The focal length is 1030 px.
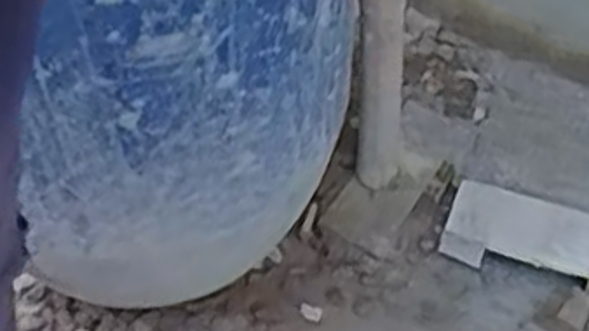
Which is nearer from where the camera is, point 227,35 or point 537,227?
point 227,35

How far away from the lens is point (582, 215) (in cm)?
137.6

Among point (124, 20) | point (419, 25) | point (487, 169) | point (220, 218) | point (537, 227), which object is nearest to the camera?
point (124, 20)

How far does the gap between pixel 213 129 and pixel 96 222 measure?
0.17 m

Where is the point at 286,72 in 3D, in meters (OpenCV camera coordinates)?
(-0.007, -0.088, 0.981)

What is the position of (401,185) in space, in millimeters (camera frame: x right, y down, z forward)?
(153, 29, 1469)

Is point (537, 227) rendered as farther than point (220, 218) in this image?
Yes

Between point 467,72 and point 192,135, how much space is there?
0.75 m

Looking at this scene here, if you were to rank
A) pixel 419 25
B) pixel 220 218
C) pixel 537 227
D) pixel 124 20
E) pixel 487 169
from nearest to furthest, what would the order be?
1. pixel 124 20
2. pixel 220 218
3. pixel 537 227
4. pixel 487 169
5. pixel 419 25

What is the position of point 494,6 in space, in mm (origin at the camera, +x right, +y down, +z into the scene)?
(309, -247, 1575)

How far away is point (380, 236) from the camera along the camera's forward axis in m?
1.43

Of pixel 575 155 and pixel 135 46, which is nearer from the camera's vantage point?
pixel 135 46

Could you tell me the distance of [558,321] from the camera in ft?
4.38

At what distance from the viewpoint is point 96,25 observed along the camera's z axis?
821mm

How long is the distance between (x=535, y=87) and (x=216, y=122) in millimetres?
744

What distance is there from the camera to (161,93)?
90.4 centimetres

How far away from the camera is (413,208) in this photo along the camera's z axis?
1.44 m

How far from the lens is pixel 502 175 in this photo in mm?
1484

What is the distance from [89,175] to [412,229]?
1.889ft

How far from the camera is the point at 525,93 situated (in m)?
1.57

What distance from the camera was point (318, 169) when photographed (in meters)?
1.17

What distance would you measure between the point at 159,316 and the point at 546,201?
1.768ft

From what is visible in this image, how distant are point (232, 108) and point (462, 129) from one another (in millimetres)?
677
